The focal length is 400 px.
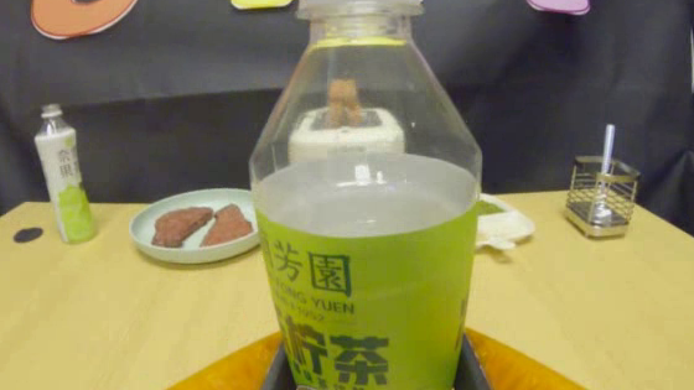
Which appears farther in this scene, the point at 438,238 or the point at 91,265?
the point at 91,265

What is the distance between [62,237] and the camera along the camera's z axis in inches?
18.14

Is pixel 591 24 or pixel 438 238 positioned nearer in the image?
pixel 438 238

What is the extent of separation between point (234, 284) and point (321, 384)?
1.019 feet

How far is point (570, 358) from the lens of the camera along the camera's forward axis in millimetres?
254

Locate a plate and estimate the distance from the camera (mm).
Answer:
(193,224), 503 mm

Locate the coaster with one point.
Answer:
[30, 235]

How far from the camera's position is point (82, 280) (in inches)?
14.90

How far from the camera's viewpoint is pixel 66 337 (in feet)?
0.912

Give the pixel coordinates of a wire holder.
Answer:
[601, 195]

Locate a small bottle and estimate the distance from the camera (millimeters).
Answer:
(65, 173), 429 millimeters

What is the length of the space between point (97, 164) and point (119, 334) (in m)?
0.490

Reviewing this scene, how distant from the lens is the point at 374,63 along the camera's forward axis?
97 mm

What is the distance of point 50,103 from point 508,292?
82.0 cm

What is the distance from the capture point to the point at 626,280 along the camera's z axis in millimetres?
349

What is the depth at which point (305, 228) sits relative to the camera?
0.092m

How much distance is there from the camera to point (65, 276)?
382mm

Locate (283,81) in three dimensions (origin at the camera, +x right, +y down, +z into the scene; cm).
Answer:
(-11.0, -21.9, 64.3)

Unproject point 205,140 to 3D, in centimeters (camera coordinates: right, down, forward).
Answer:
(-24.7, -10.6, 65.7)

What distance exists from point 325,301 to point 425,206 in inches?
1.44

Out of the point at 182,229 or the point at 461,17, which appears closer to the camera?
the point at 182,229
